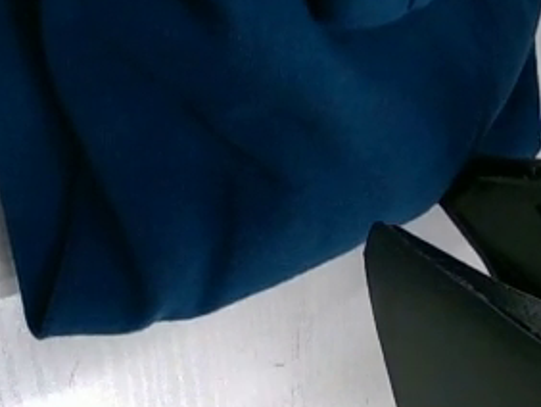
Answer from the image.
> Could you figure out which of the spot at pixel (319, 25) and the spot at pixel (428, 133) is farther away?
the spot at pixel (428, 133)
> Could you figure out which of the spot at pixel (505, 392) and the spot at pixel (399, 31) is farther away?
the spot at pixel (399, 31)
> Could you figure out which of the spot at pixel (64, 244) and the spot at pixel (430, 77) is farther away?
the spot at pixel (430, 77)
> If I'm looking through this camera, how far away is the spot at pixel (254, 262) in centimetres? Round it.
approx. 17 cm
